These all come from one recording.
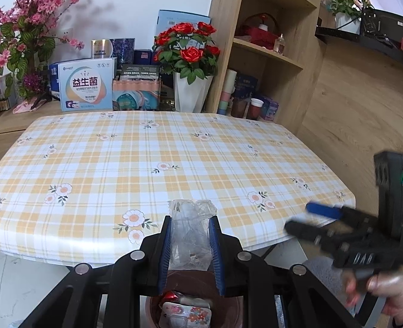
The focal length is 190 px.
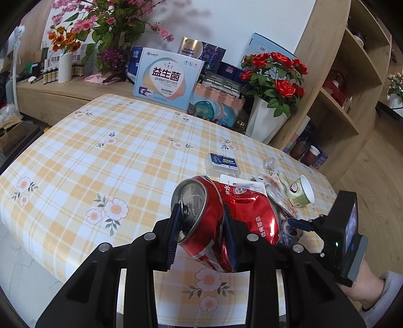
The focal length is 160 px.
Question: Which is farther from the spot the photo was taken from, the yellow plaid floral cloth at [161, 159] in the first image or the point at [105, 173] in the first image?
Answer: The yellow plaid floral cloth at [161, 159] in the first image, by depth.

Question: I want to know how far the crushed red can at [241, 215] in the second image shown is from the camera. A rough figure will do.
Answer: Roughly 0.12 m.

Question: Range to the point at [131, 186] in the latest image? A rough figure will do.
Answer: That's 0.25 m.

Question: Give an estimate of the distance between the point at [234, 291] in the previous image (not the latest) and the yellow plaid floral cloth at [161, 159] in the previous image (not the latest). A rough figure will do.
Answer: Just about 0.42 m.

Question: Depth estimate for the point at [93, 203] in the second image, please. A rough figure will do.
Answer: Looks like 0.20 m.

